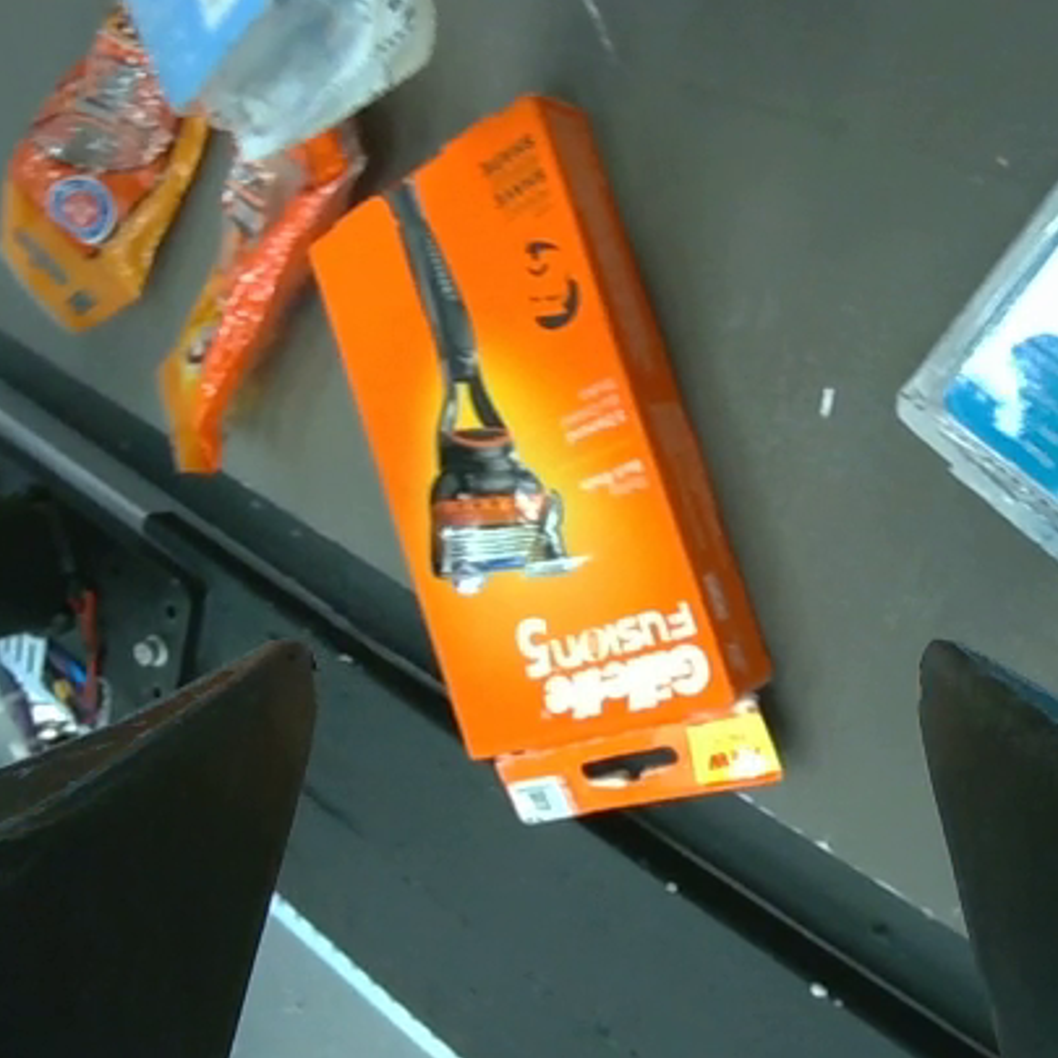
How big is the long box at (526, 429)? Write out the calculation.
Actual span: about 20.1 cm
Edge pixels: (437, 155), (649, 803)
Span in pixels = sqrt((649 - 437)^2 + (803 - 155)^2) = 682 px
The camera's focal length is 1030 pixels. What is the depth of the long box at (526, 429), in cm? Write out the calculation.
Distance from the camera = focal length * actual span / span in pixels = 1030 * 20.1 / 682 = 30.4 cm
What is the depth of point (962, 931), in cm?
27.0
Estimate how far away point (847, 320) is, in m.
0.27
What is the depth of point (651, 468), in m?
0.28
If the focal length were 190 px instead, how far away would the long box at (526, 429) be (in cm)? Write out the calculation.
Distance from the camera = focal length * actual span / span in pixels = 190 * 20.1 / 682 = 5.6 cm
